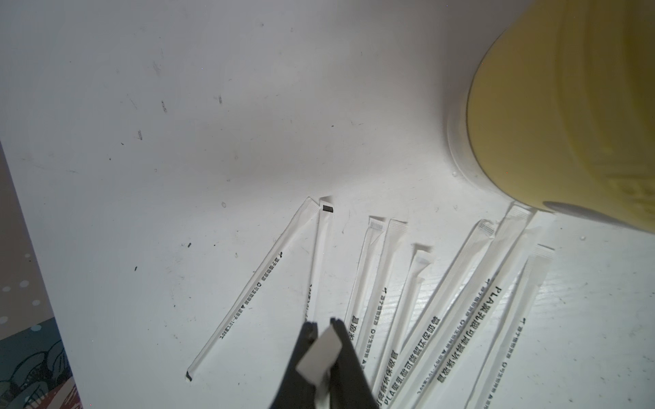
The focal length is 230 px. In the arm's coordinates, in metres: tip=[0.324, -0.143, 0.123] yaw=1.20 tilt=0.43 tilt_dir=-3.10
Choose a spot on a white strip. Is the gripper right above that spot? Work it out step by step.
White strip: at (319, 350)
Going straight down, the gripper lands at: (346, 250)
Gap right in the picture ≈ 0.003 m
Gap up in the picture ≈ 0.006 m, after correcting for the viewing angle (in raw pixels, the point is below the landing spot)
Picture right, in the arm's axes = (cos(yaw), sin(yaw)) = (cos(1.20), sin(1.20)) = (0.362, 0.932)
Picture up, in the arm's axes = (-sin(yaw), cos(yaw)) = (-0.932, 0.362)
Move = gap right * picture right + gap up * picture up = 0.003 * (0.362, 0.932) + 0.006 * (-0.932, 0.362) = (-0.005, 0.005) m
Goal = tip + move = (0.324, -0.143) + (-0.005, 0.005) = (0.319, -0.138) m
Length of the move = sqrt((-0.005)^2 + 0.005^2) = 0.007 m
Lined up (within 0.02 m)? 0.007 < 0.02, so yes
